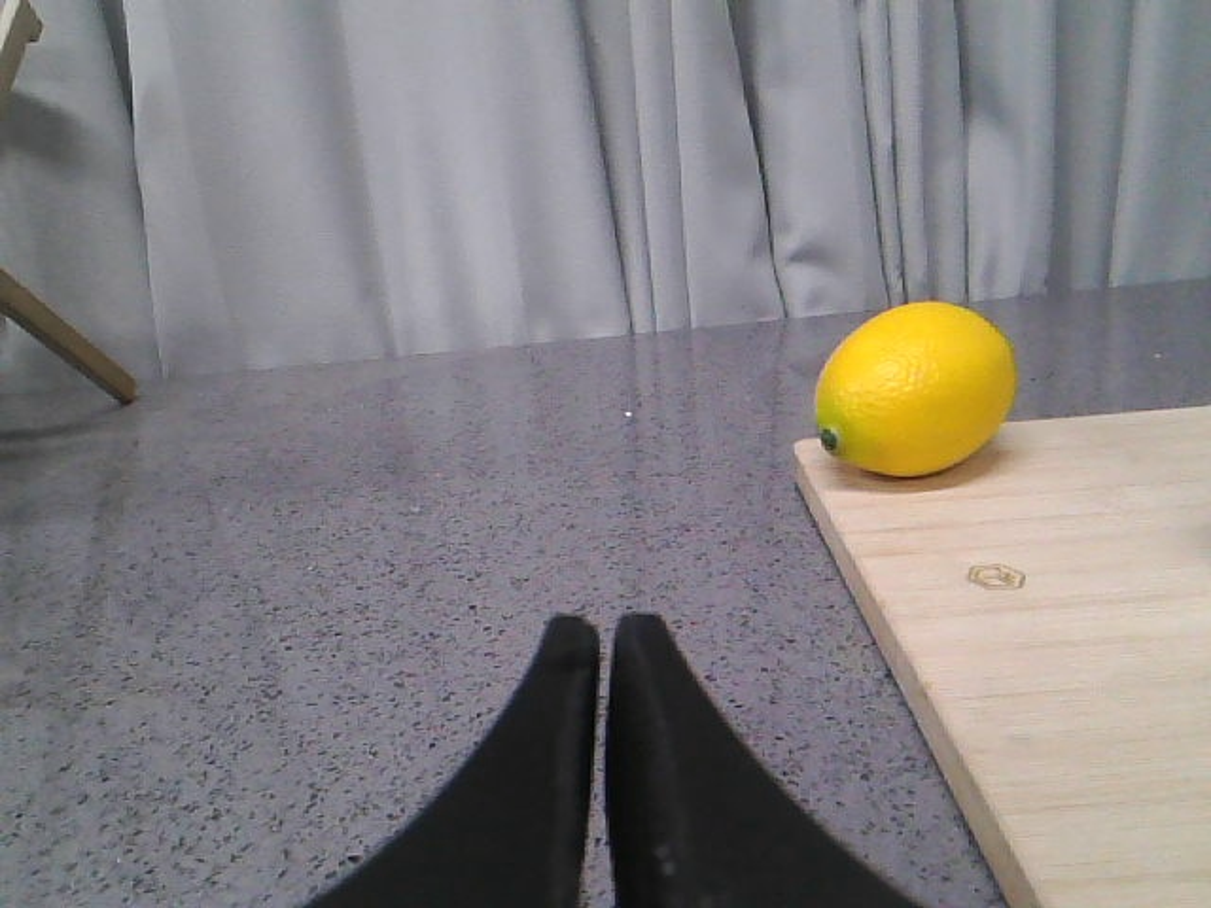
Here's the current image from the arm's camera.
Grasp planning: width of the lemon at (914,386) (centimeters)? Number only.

7.7

